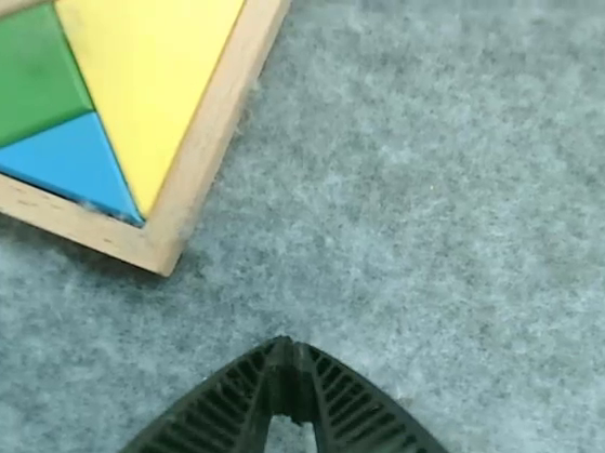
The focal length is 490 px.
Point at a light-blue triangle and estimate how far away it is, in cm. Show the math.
Pixel: (68, 162)
Opposite edges: (59, 194), (91, 112)
Apparent size = sqrt((91 - 59)^2 + (194 - 112)^2) = 88 px
Real size ≈ 2.4 cm
Distance = focal length * real size / apparent size = 490 * 2.4 / 88 = 13.4 cm
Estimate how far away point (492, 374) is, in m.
0.137
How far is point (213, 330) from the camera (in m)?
0.134
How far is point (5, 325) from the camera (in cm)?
13.2
